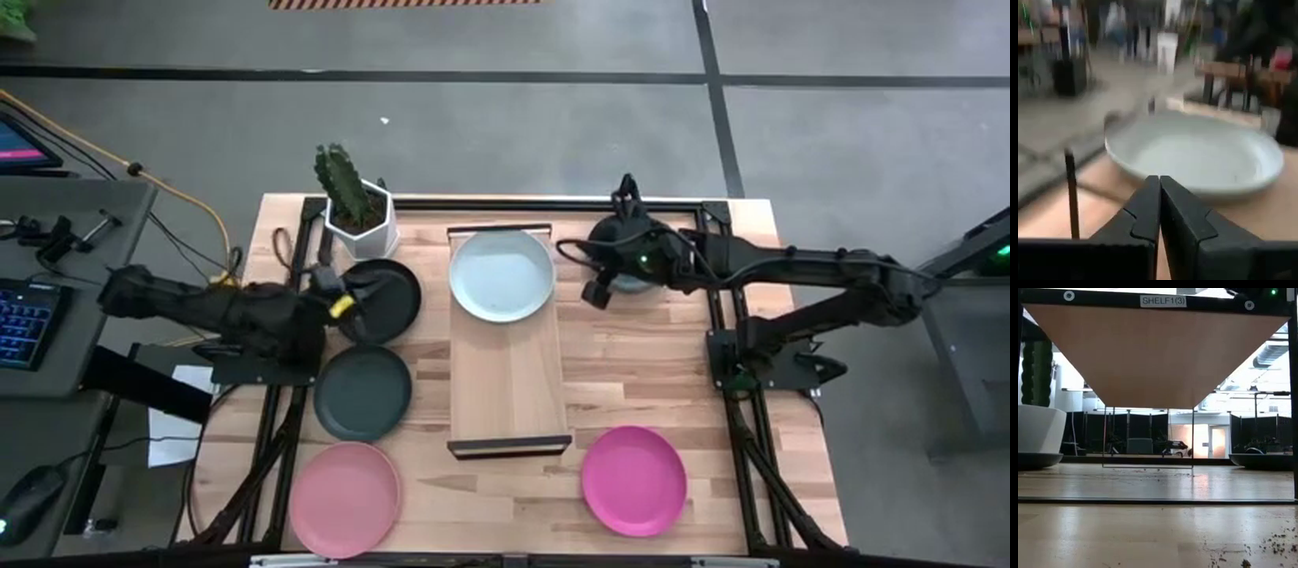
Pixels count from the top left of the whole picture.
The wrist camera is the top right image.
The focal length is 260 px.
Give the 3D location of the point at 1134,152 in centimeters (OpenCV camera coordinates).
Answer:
(-3.1, 1.6, 32.9)

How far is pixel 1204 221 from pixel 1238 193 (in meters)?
0.191

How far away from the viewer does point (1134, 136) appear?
35.1 centimetres

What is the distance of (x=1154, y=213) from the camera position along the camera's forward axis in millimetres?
71

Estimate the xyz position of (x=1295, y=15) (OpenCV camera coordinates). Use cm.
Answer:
(19.5, -17.8, 39.0)

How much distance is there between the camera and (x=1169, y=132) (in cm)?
39.0

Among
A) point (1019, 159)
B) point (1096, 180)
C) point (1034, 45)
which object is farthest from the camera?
point (1034, 45)

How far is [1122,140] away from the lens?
0.328m

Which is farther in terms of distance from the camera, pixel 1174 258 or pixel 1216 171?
pixel 1216 171

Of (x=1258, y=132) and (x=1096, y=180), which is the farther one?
(x=1258, y=132)

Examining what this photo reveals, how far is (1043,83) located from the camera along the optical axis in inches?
162.17

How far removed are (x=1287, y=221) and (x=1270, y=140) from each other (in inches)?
4.43

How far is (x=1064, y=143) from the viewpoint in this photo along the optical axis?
2514 millimetres

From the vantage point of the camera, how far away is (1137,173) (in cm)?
25.6

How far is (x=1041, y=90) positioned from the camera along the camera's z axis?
406.4cm

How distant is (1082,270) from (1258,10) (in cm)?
43.8

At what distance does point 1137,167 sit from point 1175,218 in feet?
0.735
